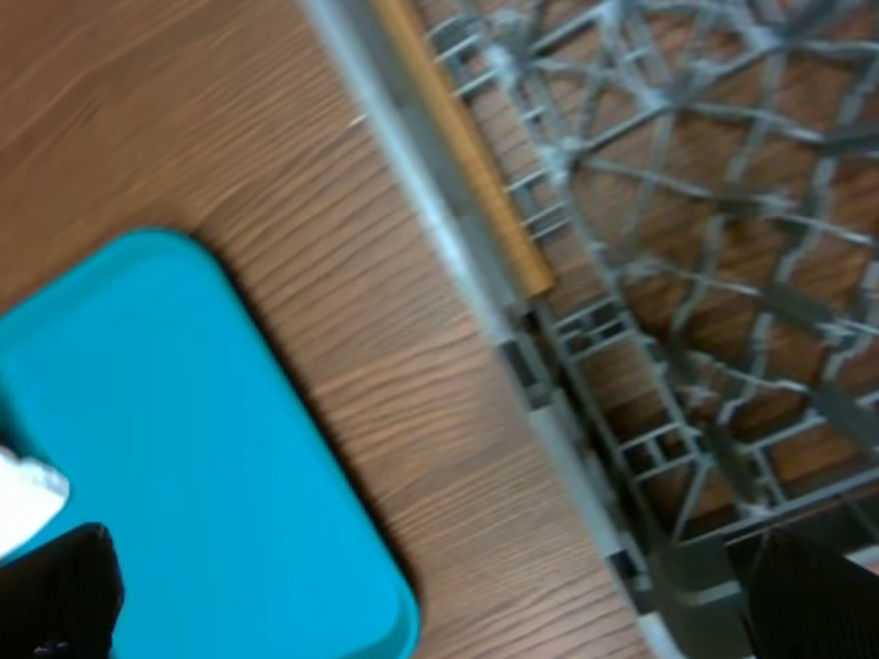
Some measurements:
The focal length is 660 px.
closer_to_gripper the teal tray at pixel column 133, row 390 or the grey dish rack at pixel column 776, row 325: the grey dish rack
